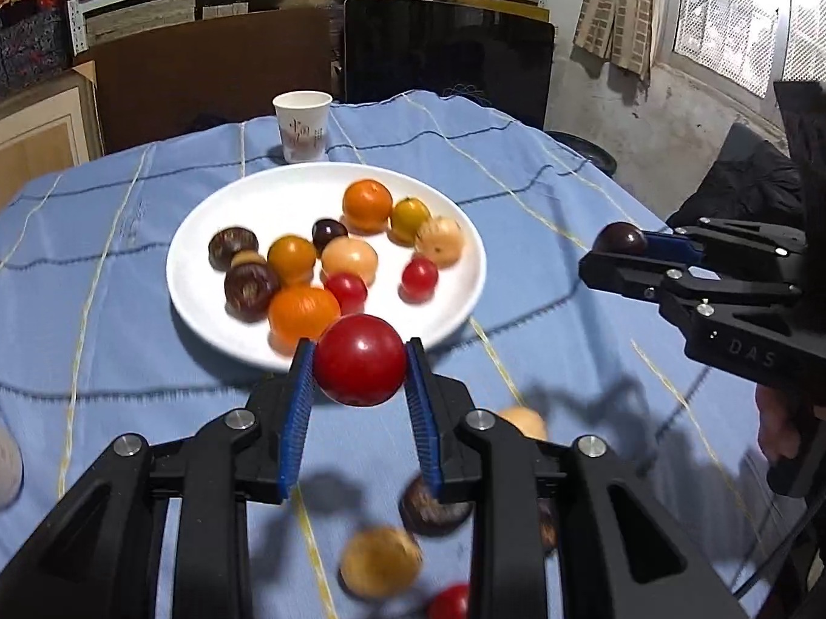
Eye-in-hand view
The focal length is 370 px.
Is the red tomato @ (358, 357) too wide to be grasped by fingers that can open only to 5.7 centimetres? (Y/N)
N
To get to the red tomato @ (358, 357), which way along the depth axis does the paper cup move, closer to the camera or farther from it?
closer
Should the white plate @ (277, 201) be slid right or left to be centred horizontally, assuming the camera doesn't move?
right
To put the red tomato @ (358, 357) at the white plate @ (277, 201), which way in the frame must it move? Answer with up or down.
up
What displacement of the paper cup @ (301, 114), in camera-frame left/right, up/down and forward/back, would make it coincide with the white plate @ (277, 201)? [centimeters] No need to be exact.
left 1, down 11, back 4
